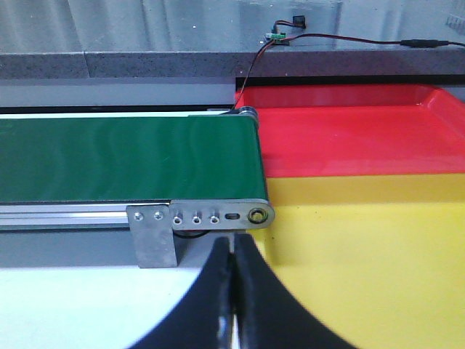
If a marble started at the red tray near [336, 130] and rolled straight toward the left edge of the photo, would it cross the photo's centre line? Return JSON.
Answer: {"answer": "yes"}
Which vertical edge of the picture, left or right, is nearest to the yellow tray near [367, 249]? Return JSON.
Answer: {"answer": "right"}
